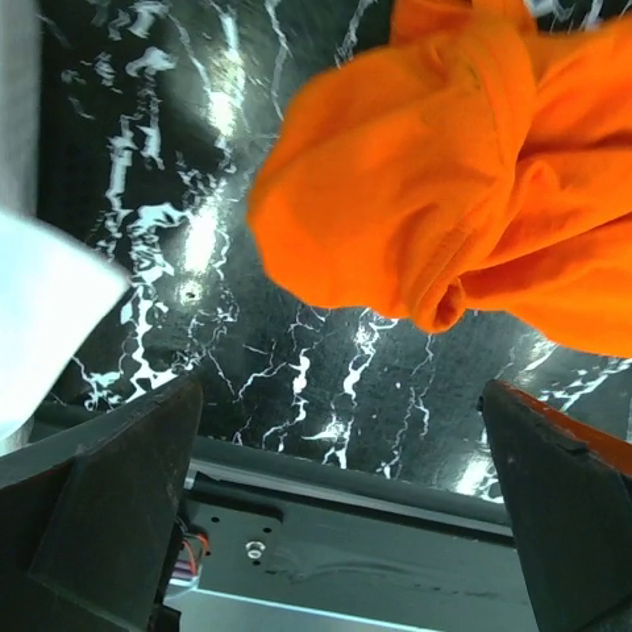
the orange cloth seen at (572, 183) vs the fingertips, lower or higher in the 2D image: Higher
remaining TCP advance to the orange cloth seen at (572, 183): 12 centimetres
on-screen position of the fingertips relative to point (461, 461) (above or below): Above
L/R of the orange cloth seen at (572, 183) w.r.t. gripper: Right
